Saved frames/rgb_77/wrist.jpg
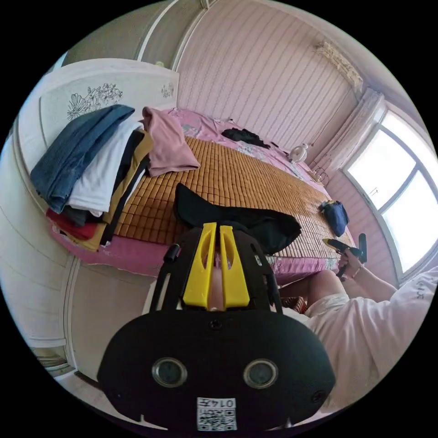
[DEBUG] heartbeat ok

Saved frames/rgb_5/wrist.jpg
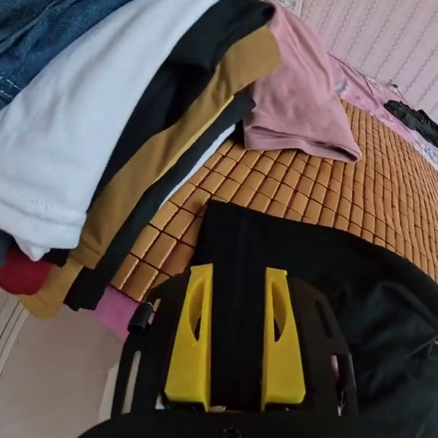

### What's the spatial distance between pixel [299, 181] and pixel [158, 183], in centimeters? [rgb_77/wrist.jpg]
approx 125.9 cm

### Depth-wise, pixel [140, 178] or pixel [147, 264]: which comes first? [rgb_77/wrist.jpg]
Pixel [147, 264] is nearer.

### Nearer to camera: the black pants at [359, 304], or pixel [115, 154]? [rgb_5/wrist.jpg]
It looks like pixel [115, 154] is nearer.

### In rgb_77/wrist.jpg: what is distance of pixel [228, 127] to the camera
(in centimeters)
Roughly 137.6 cm.

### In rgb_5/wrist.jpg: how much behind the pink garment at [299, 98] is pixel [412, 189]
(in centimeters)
It's 9.9 cm farther away.

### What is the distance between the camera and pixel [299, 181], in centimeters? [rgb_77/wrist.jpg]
I'd estimate 111.2 cm.

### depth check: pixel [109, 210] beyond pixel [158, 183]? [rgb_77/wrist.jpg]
no

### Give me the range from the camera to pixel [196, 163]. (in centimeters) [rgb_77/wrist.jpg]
Somewhere near 56.8 cm.

